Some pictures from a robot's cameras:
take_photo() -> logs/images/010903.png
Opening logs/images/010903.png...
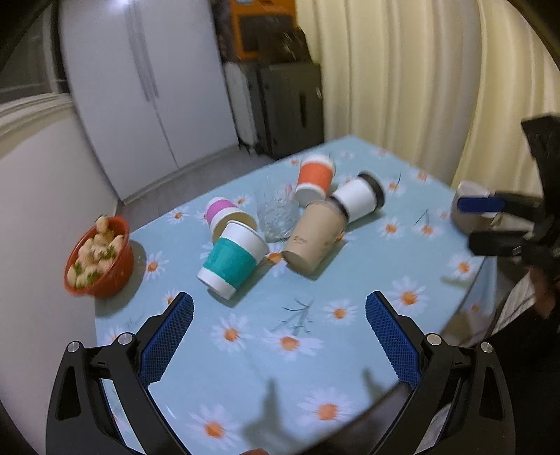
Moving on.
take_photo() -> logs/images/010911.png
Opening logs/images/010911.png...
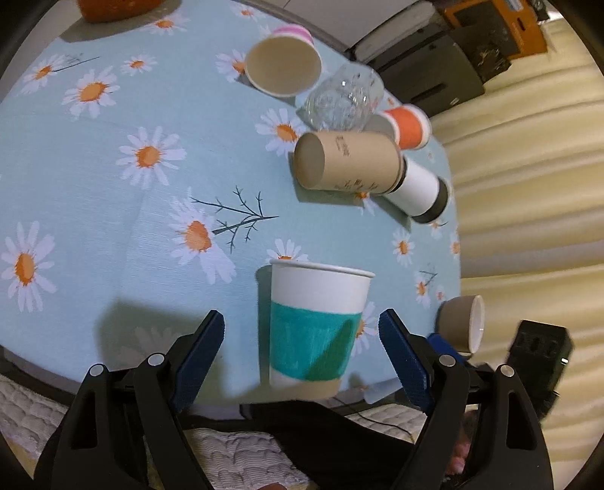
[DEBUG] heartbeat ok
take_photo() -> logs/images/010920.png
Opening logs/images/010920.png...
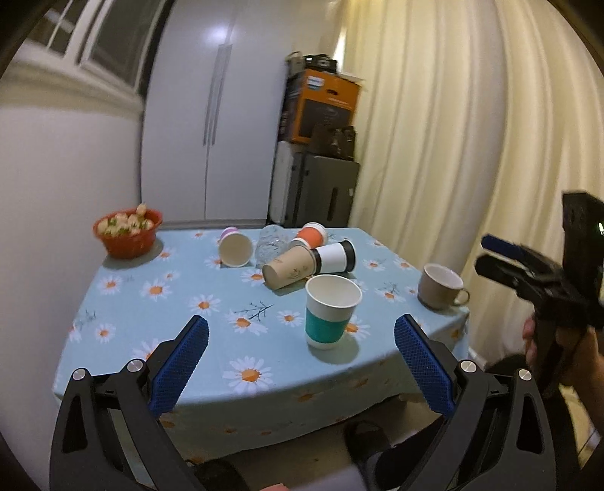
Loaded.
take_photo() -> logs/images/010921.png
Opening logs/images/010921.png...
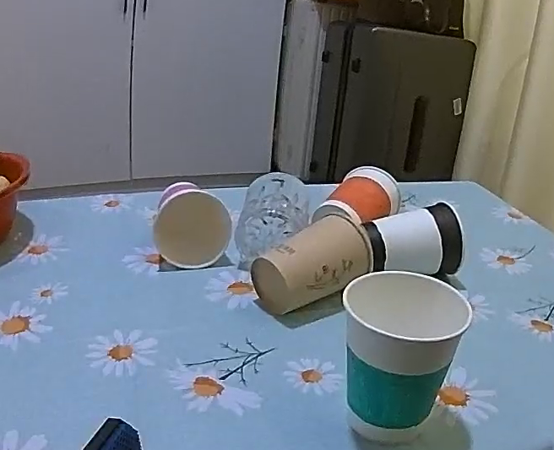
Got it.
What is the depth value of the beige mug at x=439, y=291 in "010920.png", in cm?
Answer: 41.0 centimetres
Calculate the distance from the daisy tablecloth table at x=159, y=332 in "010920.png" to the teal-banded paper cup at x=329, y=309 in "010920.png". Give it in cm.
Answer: 24.8 centimetres
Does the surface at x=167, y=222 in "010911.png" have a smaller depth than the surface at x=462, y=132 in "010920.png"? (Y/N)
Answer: Y
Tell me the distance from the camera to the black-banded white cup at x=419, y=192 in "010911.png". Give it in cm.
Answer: 24.4 centimetres
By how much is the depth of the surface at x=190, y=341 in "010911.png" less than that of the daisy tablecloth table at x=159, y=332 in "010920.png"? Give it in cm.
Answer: 19.8 centimetres
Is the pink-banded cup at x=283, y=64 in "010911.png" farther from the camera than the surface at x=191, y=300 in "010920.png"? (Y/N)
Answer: N
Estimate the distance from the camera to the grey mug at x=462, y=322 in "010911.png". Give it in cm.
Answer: 28.5 centimetres
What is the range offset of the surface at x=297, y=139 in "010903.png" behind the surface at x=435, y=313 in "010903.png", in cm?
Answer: 99.6 centimetres
